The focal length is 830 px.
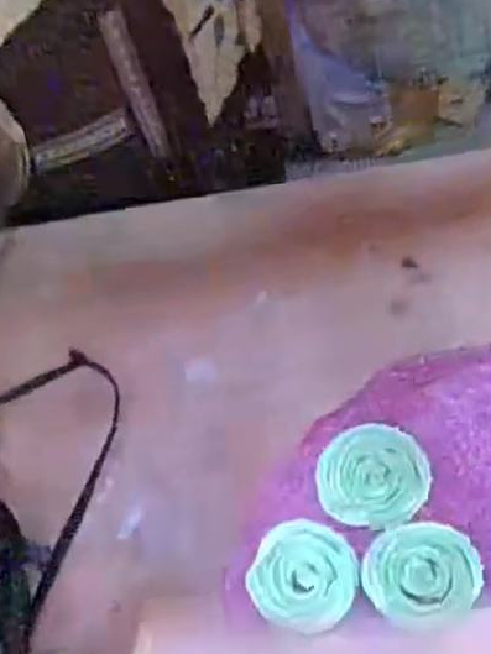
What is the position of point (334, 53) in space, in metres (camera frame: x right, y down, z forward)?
(0.089, -0.256, 0.851)

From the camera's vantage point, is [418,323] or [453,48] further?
[453,48]

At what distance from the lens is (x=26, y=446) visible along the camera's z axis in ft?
2.119

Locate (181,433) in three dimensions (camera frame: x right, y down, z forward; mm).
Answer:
(-47, 81, 634)

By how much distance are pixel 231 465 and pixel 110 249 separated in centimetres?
20.6

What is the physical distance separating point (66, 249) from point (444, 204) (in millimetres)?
308

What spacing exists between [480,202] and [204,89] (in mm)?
238

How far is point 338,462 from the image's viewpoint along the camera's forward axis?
0.573 meters

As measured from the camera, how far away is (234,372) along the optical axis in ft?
2.130

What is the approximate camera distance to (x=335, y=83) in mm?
864

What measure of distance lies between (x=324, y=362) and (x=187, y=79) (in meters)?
0.250

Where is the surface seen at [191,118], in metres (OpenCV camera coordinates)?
(-0.041, -0.169, 0.752)

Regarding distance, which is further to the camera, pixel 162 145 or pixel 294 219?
pixel 162 145

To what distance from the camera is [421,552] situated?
52.5 cm

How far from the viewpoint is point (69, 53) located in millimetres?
707

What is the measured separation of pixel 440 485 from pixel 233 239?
0.839 feet

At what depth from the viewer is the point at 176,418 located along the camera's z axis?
0.641 m

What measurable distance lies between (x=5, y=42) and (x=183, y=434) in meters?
0.316

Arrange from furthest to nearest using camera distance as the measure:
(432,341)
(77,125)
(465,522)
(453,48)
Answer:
(453,48)
(77,125)
(432,341)
(465,522)

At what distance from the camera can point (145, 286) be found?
689mm

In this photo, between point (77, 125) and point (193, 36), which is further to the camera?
point (77, 125)

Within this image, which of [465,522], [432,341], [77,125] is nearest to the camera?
[465,522]

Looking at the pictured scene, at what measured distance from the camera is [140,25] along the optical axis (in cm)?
67.7
